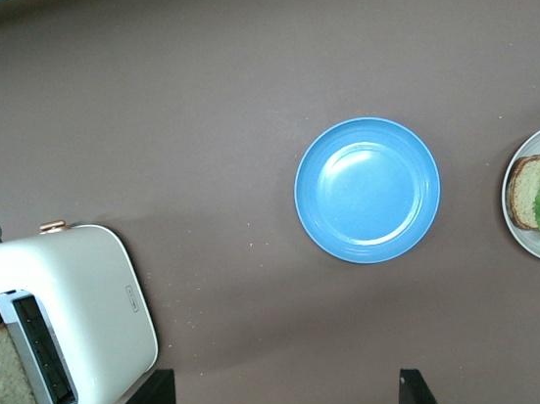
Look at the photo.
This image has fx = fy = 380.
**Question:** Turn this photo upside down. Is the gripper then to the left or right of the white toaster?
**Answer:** Left.

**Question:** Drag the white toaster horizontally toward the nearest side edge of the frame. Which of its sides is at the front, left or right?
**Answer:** Left.

